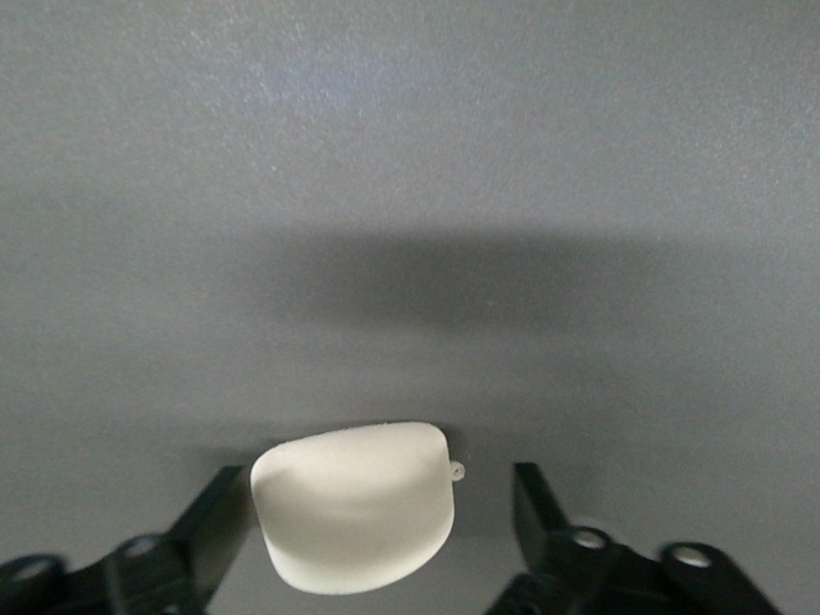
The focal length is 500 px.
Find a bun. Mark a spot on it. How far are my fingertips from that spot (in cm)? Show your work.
Where the fingertips would meet: at (382, 500), depth ≈ 16.4 cm
Bun: at (355, 509), depth ≈ 14.3 cm
Ahead = object depth - fingertip depth = 14.3 - 16.4 = -2.1 cm
Right of the fingertips ≈ -0.7 cm
Down from the fingertips ≈ -0.5 cm
Distance = √(ahead² + right² + down²) = √((-2.1)² + (-0.7)² + (-0.5)²) = 2.3 cm
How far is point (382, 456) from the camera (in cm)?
14.8
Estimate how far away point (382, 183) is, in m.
0.14
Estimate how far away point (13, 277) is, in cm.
14.5
